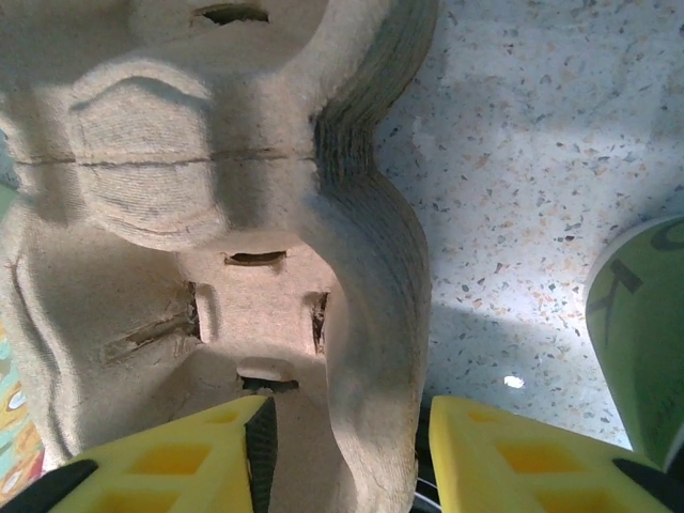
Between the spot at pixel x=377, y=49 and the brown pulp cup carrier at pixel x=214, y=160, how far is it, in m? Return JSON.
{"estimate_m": 0.036}

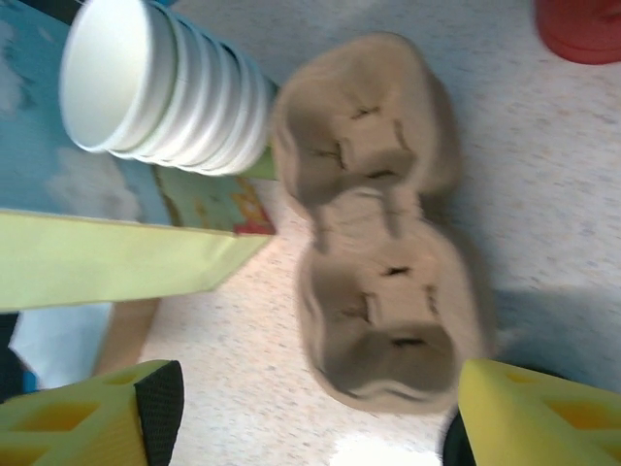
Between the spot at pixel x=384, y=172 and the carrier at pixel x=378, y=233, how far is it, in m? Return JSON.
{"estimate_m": 0.058}

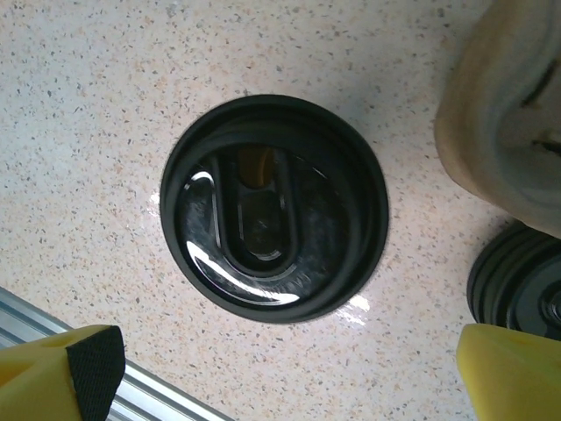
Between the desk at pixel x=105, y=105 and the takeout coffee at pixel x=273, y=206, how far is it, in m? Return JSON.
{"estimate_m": 0.202}

